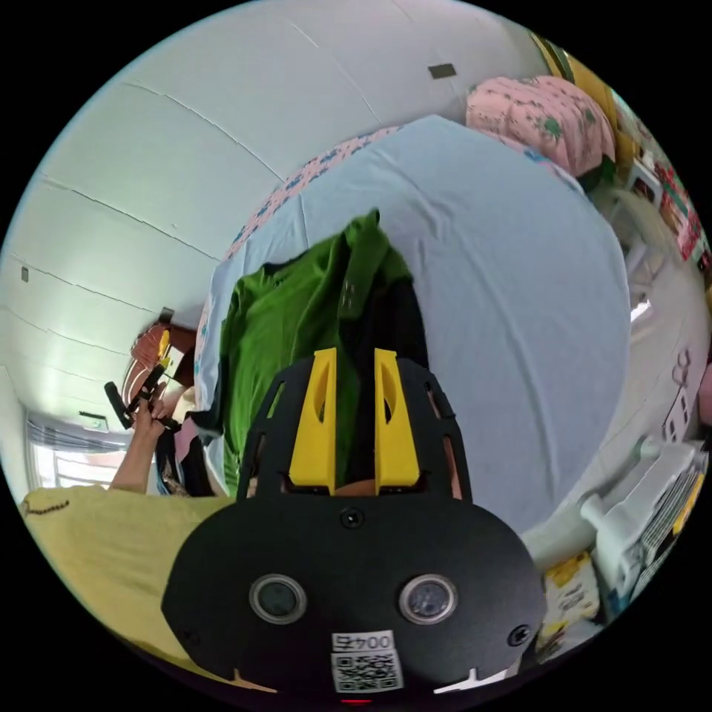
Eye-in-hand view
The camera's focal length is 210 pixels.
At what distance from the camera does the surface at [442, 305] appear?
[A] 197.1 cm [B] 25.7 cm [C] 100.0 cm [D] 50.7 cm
B
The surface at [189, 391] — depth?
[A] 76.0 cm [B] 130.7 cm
B
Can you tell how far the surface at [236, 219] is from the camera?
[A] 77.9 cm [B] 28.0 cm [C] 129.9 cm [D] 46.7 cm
A
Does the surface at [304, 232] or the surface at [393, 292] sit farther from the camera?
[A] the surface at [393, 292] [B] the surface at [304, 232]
B
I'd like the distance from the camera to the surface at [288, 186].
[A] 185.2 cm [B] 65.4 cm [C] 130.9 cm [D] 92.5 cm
B
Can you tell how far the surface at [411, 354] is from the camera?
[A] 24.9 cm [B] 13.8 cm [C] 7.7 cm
A
